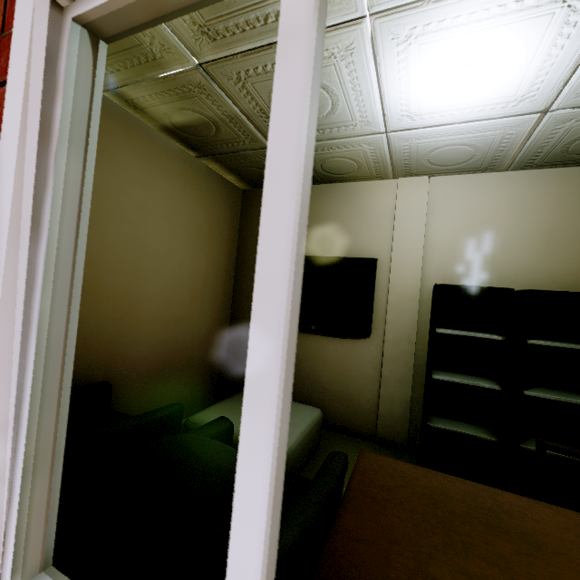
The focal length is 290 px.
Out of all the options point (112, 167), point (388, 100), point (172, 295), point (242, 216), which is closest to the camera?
point (388, 100)

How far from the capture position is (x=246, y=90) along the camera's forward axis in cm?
195

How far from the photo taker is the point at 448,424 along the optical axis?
2555 mm

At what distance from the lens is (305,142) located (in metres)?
0.39

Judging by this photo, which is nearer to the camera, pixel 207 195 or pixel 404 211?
pixel 404 211

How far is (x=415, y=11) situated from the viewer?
52.1 inches

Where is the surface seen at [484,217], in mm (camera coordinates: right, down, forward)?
(1854, -687, 2766)

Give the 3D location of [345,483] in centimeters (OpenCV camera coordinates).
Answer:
(45, 155, 233)

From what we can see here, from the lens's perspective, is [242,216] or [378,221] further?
[242,216]

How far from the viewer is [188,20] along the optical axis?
147 centimetres

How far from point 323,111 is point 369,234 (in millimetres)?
1422

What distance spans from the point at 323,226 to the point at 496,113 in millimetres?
1808

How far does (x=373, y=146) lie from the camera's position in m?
2.49

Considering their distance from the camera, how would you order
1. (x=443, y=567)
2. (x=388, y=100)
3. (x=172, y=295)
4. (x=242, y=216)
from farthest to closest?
(x=242, y=216) → (x=172, y=295) → (x=388, y=100) → (x=443, y=567)

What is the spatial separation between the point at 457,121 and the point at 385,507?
2.38m

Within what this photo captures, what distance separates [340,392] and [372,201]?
2137mm

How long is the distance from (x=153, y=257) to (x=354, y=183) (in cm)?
226

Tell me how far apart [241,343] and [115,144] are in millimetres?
2465

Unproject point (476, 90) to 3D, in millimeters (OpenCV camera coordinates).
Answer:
(1129, -1212, 1759)

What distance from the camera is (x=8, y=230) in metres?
0.57

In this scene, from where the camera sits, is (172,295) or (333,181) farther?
(333,181)

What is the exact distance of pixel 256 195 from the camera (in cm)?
377

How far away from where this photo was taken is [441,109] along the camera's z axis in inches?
76.9
